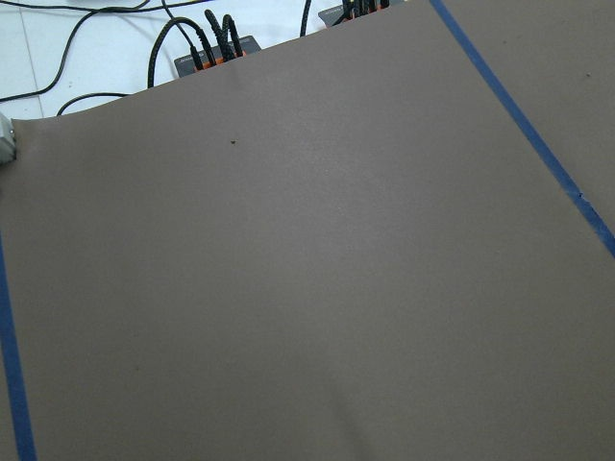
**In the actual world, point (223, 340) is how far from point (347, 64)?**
9.7 in

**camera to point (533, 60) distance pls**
14.8 in

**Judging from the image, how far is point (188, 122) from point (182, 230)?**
3.7 in

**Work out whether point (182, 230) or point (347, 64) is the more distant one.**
point (347, 64)

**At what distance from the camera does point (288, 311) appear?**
11.6 in

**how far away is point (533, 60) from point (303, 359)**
12.3 in

